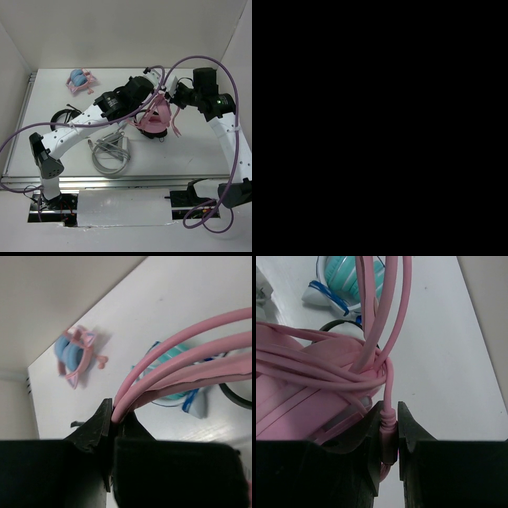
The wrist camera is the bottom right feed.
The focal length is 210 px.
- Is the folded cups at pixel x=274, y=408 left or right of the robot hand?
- left
